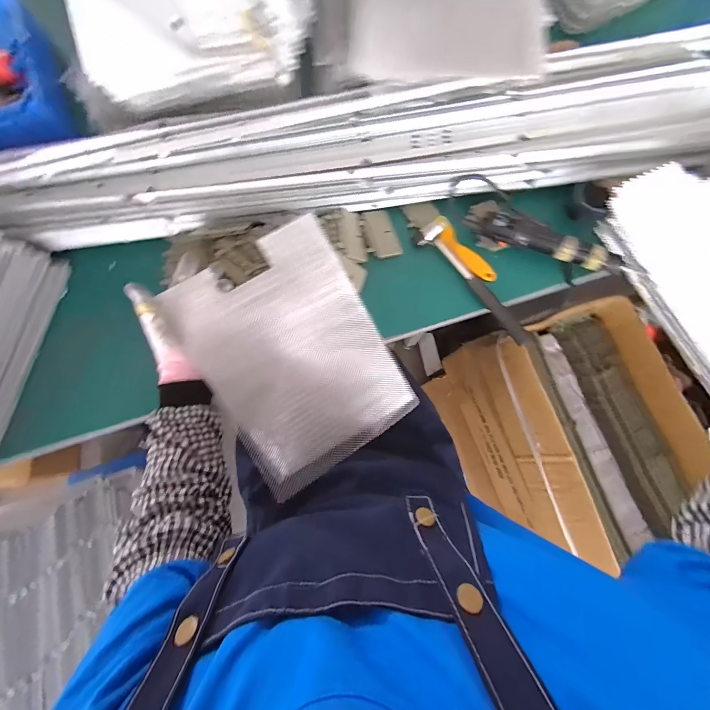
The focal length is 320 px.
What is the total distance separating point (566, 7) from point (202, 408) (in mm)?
964

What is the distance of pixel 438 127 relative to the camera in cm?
50.5

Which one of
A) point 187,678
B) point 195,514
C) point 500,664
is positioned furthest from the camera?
point 195,514

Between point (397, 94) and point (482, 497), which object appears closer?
point (397, 94)

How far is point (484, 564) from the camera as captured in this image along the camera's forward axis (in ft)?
0.769

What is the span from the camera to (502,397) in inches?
26.71

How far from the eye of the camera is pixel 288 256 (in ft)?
1.470

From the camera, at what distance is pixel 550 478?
0.596 m

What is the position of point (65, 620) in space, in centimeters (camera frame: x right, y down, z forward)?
(-44.2, 40.5, 48.2)

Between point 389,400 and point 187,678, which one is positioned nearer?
point 187,678

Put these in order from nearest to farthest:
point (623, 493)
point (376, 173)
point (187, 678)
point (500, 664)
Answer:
point (500, 664), point (187, 678), point (376, 173), point (623, 493)

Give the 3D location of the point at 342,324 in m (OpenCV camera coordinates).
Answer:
(-0.019, -0.047, 0.486)

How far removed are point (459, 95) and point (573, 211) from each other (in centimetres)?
26.1

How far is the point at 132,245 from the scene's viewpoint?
0.529 meters

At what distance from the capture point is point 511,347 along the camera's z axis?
2.105 feet

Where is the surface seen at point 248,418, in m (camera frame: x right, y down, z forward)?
(-0.157, 0.094, 0.467)

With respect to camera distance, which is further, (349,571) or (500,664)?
(349,571)

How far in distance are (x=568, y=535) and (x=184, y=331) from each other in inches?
28.88

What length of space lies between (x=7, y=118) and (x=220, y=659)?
0.790m

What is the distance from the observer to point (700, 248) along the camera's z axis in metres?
0.583

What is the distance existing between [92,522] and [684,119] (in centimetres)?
120.0

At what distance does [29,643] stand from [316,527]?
0.468 metres

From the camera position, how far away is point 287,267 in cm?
45.2
